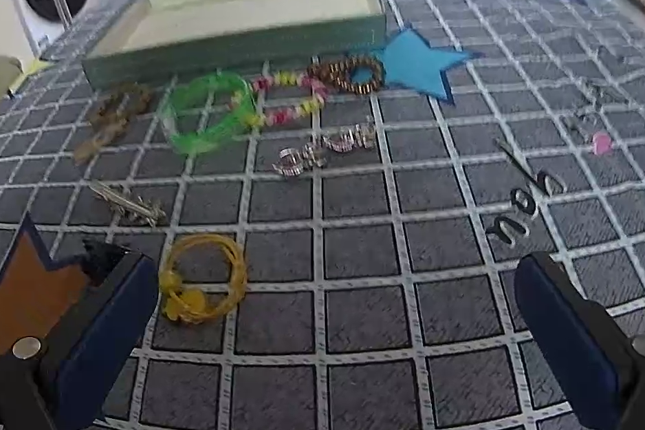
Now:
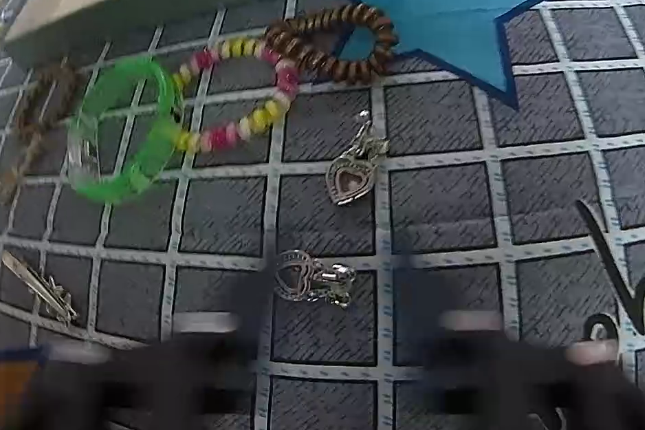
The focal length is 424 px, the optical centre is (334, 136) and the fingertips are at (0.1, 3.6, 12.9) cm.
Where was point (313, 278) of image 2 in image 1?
[345, 176]
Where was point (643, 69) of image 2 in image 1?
[530, 88]
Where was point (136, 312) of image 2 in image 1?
[218, 208]
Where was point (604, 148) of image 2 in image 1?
[507, 120]
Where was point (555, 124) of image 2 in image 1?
[477, 111]
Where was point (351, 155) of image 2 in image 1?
[362, 124]
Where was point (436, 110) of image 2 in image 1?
[409, 107]
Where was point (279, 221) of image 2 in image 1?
[322, 154]
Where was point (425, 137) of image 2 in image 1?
[404, 117]
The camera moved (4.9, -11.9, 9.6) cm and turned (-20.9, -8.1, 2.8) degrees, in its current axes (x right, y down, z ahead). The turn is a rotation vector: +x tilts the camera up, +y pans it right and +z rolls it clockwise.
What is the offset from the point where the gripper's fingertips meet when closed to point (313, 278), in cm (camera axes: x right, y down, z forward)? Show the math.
Match in image 1: (345, 176)
Lens distortion: small
Corrected for the turn = (345, 176) rotated by (20.9, 8.1, -2.8) degrees = (406, 15)
Disparity in y = 15 - 278 = -263 px
Pixels from centre = 15 - 136 = -121 px
Depth = (focal length · move down - pixels from centre · move ahead) / disparity = (424 · (-11.9) - (-121) · 9.6) / (-263) = (-5045.6 - (-1161.6)) / (-263) = -3884 / (-263) = 14.8 cm
Right of the camera ≈ -0.8 cm
Down from the camera ≈ 5.2 cm
Offset = (right, down, depth) - fingertips = (-0.8, 5.2, 14.8) - (0.1, 3.6, 12.9) = (-0.9, 1.6, 1.9) cm
Between the fingers? no
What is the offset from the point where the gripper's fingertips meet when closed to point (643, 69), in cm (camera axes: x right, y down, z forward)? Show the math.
Match in image 1: (530, 88)
Lens distortion: large, but it mostly cancels out here
Corrected for the turn = (530, 88) rotated by (20.9, 8.1, -2.8) degrees = (634, -110)
Disparity in y = -110 - 69 = -179 px
Pixels from centre = -110 - 136 = -246 px
Depth = (focal length · move down - pixels from centre · move ahead) / disparity = (424 · (-11.9) - (-246) · 9.6) / (-179) = (-5045.6 - (-2361.6)) / (-179) = -2684 / (-179) = 15.0 cm
Right of the camera ≈ 13.8 cm
Down from the camera ≈ -3.0 cm
Offset = (right, down, depth) - fingertips = (13.8, -3.0, 15.0) - (0.1, 3.6, 12.9) = (13.7, -6.6, 2.1) cm
Between the fingers? no
